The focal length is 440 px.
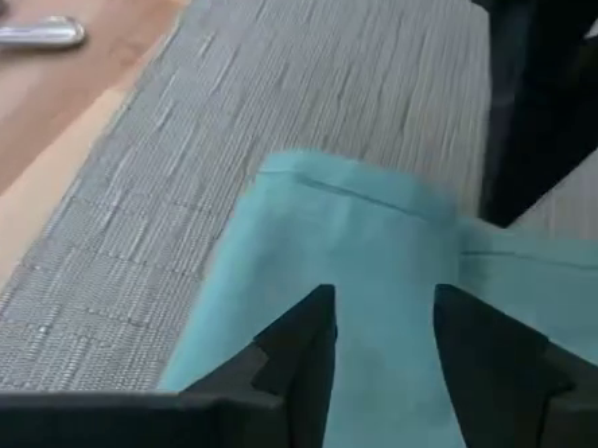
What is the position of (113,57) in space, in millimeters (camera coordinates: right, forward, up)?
(-96, 238, 87)

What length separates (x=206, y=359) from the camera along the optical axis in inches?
6.12

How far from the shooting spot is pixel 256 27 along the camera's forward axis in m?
0.251

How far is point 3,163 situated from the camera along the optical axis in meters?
0.208

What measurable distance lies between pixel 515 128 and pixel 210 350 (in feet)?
0.400

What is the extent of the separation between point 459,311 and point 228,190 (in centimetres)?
13.7

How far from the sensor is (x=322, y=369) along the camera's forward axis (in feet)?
0.269

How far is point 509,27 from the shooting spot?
12.0cm

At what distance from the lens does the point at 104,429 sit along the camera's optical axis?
37mm

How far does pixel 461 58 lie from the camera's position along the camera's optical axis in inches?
9.76

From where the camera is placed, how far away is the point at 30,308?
0.179 meters

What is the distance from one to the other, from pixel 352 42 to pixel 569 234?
0.515 ft

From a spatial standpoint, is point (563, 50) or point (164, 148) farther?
point (164, 148)

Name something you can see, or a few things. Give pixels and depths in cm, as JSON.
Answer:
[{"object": "napkin", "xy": [356, 237], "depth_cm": 17.9}]

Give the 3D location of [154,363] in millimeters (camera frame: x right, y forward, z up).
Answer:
(-53, 168, -52)

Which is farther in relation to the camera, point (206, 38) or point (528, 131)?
point (206, 38)

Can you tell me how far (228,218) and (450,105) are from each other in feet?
0.441

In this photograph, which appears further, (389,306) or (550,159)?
(389,306)
